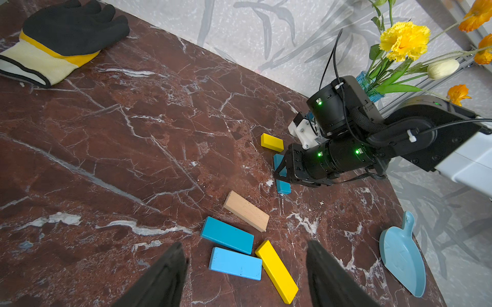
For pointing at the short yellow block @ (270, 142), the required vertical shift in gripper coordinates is down.
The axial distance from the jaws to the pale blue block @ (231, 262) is 10.7 centimeters.
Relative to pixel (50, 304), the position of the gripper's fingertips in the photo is higher.
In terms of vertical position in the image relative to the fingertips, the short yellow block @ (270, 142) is further up.
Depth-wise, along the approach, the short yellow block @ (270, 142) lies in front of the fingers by 33.9 centimeters.
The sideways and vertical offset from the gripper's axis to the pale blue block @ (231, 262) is 2.0 centimeters left and 18.0 centimeters down.
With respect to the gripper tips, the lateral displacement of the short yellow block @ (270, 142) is 6.7 centimeters right.
